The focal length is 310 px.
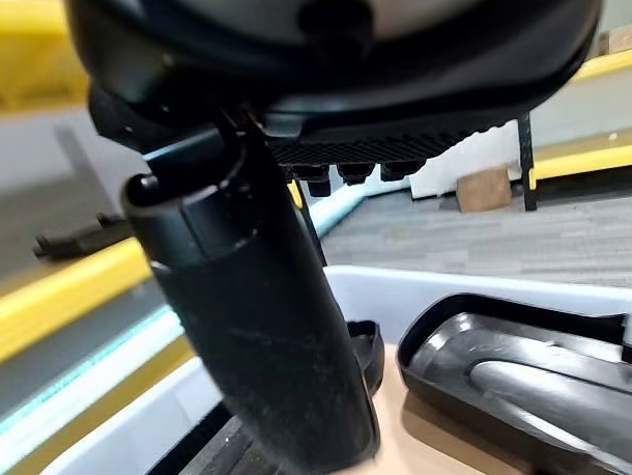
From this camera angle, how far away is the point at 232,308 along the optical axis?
0.211 feet

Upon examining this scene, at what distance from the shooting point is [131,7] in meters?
0.044

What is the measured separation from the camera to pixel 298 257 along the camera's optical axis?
0.069 meters

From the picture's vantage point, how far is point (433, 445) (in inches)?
9.94

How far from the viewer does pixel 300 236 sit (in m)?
0.070

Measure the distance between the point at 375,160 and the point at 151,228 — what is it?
2.22 inches

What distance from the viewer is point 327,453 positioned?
0.085m

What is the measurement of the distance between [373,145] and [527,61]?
3.2cm

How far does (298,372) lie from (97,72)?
7.1cm

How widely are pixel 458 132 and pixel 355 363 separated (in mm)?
63

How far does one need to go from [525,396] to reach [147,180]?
0.920ft

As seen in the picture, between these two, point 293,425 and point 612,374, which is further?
point 612,374

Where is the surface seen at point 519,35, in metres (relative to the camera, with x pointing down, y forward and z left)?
(-0.029, 0.045, -0.029)

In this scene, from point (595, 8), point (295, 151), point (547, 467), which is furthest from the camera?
point (547, 467)

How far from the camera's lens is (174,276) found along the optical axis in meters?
0.062

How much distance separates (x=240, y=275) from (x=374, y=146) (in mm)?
43

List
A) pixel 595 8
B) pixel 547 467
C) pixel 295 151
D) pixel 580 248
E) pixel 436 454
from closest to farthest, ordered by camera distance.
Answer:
pixel 595 8
pixel 295 151
pixel 547 467
pixel 436 454
pixel 580 248

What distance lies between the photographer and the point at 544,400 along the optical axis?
219 mm

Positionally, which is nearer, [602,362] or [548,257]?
[602,362]

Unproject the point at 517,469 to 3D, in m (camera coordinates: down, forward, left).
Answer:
(0.165, 0.216, -0.144)

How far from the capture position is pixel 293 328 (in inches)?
2.73

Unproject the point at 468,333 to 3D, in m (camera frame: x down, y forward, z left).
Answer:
(0.095, 0.305, -0.151)

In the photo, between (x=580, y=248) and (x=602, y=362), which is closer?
(x=602, y=362)
